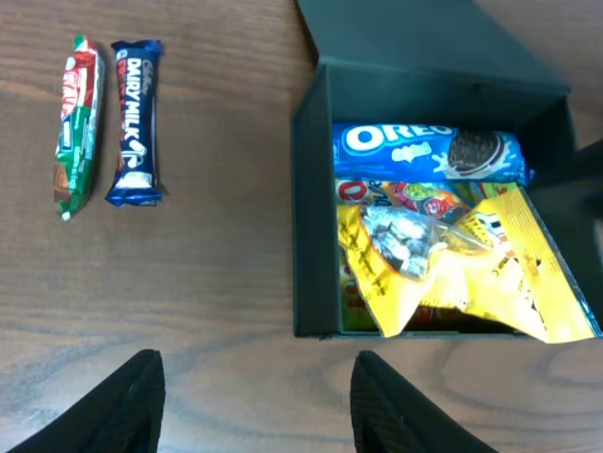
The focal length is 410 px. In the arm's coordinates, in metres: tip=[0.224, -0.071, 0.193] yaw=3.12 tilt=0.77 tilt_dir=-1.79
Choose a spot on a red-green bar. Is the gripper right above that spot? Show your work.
Red-green bar: pixel (73, 123)
Where the gripper would land: (197, 357)
Error right in the picture ≈ -0.096 m
Error up in the picture ≈ 0.157 m
Picture right, in the arm's axes = (cos(yaw), sin(yaw)) = (cos(3.12), sin(3.12)) = (-1.000, 0.022)
Picture up, in the arm's axes = (-sin(yaw), cos(yaw)) = (-0.022, -1.000)
Move = error right × picture right + error up × picture up = -0.096 × (-1.000, 0.022) + 0.157 × (-0.022, -1.000) = (0.093, -0.159) m
Goal = tip + move = (0.224, -0.071) + (0.093, -0.159) = (0.317, -0.230) m
Distance to move = √(0.093² + (-0.159)²) = 0.184 m
Lined up (within 0.02 m)? 0.184 ≥ 0.02, so no
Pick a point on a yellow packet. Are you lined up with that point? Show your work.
Yellow packet: pixel (503, 271)
Where the gripper would land: (197, 357)
Error right in the picture ≈ 0.195 m
Error up in the picture ≈ 0.057 m
Picture right, in the arm's axes = (cos(yaw), sin(yaw)) = (cos(3.12), sin(3.12)) = (-1.000, 0.022)
Picture up, in the arm's axes = (-sin(yaw), cos(yaw)) = (-0.022, -1.000)
Move = error right × picture right + error up × picture up = 0.195 × (-1.000, 0.022) + 0.057 × (-0.022, -1.000) = (-0.196, -0.053) m
Goal = tip + move = (0.224, -0.071) + (-0.196, -0.053) = (0.028, -0.124) m
Distance to move = √((-0.196)² + (-0.053)²) = 0.203 m
Lined up (within 0.02 m)? 0.203 ≥ 0.02, so no
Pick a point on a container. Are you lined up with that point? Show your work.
Container: pixel (309, 214)
Where the gripper would land: (197, 357)
Error right in the picture ≈ 0.070 m
Error up in the picture ≈ 0.096 m
Picture right, in the arm's axes = (cos(yaw), sin(yaw)) = (cos(3.12), sin(3.12)) = (-1.000, 0.022)
Picture up, in the arm's axes = (-sin(yaw), cos(yaw)) = (-0.022, -1.000)
Move = error right × picture right + error up × picture up = 0.070 × (-1.000, 0.022) + 0.096 × (-0.022, -1.000) = (-0.072, -0.094) m
Goal = tip + move = (0.224, -0.071) + (-0.072, -0.094) = (0.152, -0.165) m
Distance to move = √((-0.072)² + (-0.094)²) = 0.118 m
Lined up (within 0.02 m)? 0.118 ≥ 0.02, so no
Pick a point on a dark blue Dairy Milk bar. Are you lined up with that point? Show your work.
Dark blue Dairy Milk bar: pixel (135, 123)
Where the gripper would land: (197, 357)
Error right in the picture ≈ -0.054 m
Error up in the picture ≈ 0.161 m
Picture right, in the arm's axes = (cos(yaw), sin(yaw)) = (cos(3.12), sin(3.12)) = (-1.000, 0.022)
Picture up, in the arm's axes = (-sin(yaw), cos(yaw)) = (-0.022, -1.000)
Move = error right × picture right + error up × picture up = -0.054 × (-1.000, 0.022) + 0.161 × (-0.022, -1.000) = (0.050, -0.162) m
Goal = tip + move = (0.224, -0.071) + (0.050, -0.162) = (0.274, -0.233) m
Distance to move = √(0.050² + (-0.162)²) = 0.170 m
Lined up (within 0.02 m)? 0.170 ≥ 0.02, so no
